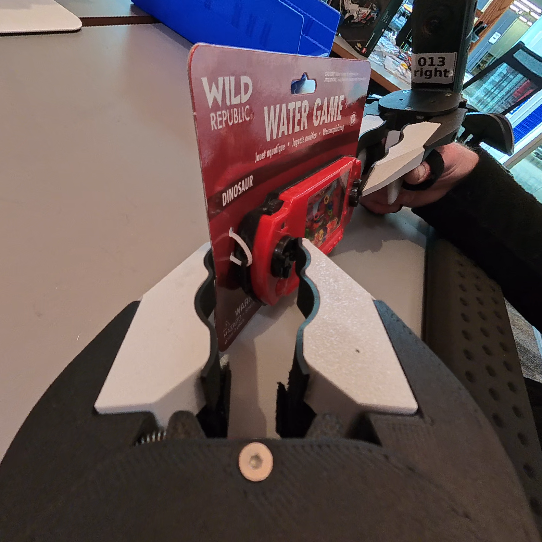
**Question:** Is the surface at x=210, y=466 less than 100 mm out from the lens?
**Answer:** Yes

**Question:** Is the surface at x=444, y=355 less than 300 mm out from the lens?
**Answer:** Yes

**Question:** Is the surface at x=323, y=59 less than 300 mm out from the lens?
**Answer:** Yes

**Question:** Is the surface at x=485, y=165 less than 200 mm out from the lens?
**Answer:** No

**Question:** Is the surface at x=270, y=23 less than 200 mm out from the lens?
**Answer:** No

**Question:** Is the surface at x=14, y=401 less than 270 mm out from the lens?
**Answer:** Yes

